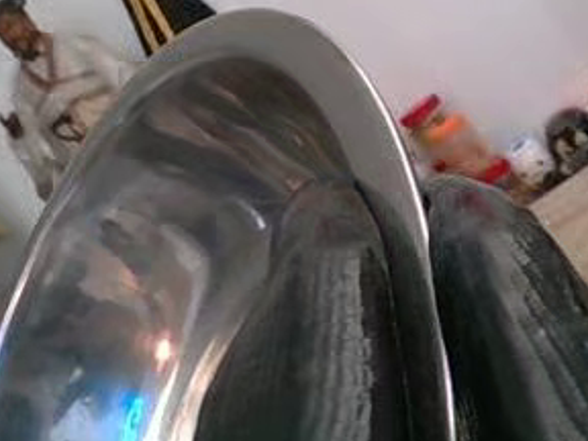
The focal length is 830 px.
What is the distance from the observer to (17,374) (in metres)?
0.209

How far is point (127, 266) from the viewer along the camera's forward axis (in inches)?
8.18

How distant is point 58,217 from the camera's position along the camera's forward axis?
209mm

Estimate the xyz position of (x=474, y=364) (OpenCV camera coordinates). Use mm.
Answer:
(15, 12, 69)

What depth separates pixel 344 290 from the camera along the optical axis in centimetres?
7.2

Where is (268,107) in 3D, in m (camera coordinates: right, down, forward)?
(-0.005, -0.021, 0.152)

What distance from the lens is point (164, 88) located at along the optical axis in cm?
17.8

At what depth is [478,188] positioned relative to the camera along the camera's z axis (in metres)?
0.086

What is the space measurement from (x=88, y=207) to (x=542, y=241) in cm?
14.9

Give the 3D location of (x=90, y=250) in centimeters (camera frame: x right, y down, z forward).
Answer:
(-5.1, 0.7, 20.9)

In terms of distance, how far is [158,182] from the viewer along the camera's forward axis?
0.644 ft

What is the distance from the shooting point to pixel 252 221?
0.186 metres

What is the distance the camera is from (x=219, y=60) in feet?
0.507
